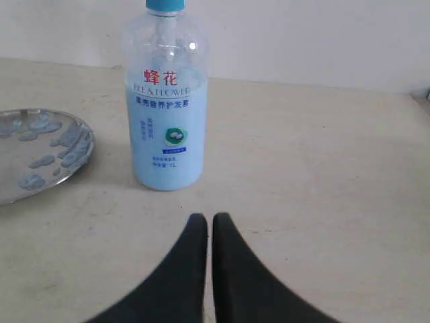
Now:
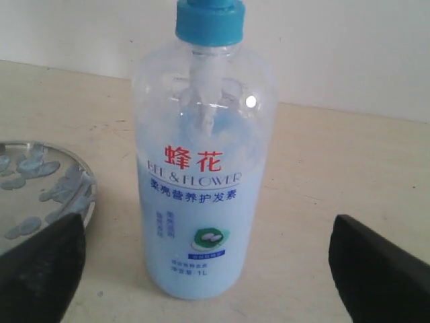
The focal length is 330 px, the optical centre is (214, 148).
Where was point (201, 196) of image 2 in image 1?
[167, 103]
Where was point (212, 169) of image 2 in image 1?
[172, 83]
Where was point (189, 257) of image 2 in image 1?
[163, 152]
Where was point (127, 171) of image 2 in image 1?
[114, 126]
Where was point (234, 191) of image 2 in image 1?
[187, 101]
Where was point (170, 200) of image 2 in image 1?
[149, 109]
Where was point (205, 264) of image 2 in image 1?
[174, 158]
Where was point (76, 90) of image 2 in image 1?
[65, 76]
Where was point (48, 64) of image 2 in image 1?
[38, 58]
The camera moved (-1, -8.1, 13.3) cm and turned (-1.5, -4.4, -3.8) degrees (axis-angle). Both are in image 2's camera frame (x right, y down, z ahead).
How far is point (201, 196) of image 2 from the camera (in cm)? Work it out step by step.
Same point in image 1: (167, 103)
Lens distortion: small
Corrected for the turn = (167, 103) rotated by (1.5, 4.4, 3.8) degrees = (196, 92)
Disparity in y = 92 - 196 = -104 px
Pixels from centre = 92 - 148 = -56 px
Depth = (focal length * move down - pixels from centre * move ahead) / disparity = (330 * (-8.1) - (-56) * 13.3) / (-104) = (-2673 - (-744.8)) / (-104) = -1928.2 / (-104) = 18.5 cm
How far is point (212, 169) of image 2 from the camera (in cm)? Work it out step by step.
Same point in image 1: (172, 83)
Lens distortion: small
Corrected for the turn = (172, 83) rotated by (1.5, 4.4, 3.8) degrees = (202, 73)
Disparity in y = 73 - 169 = -96 px
Pixels from centre = 73 - 148 = -75 px
Depth = (focal length * move down - pixels from centre * move ahead) / disparity = (330 * (-8.1) - (-75) * 13.3) / (-96) = (-2673 - (-997.5)) / (-96) = -1675.5 / (-96) = 17.5 cm
